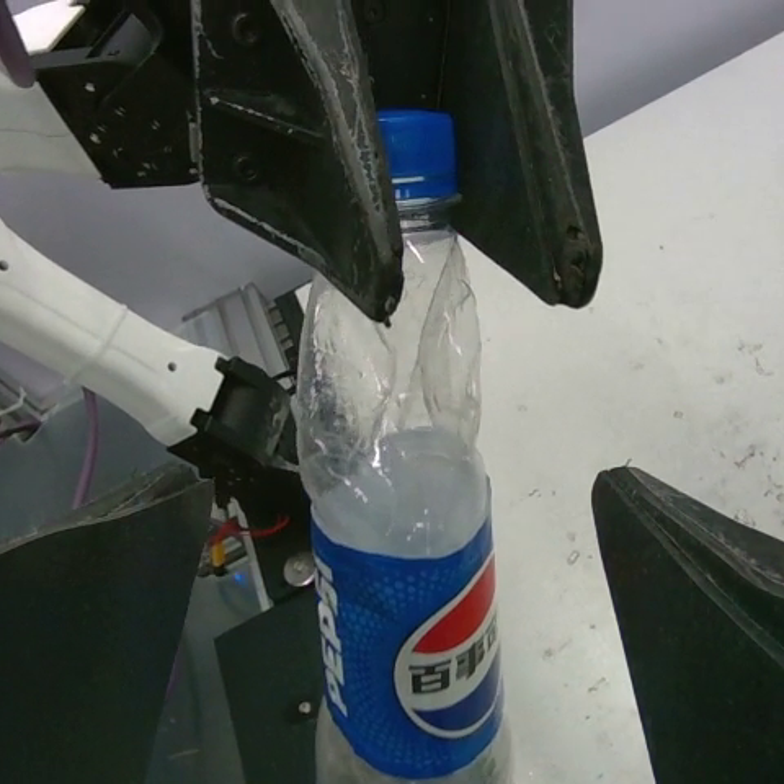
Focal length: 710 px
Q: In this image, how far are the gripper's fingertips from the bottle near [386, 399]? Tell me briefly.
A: Straight-line range from the fingertips to the bottle near [386, 399]: 2 cm.
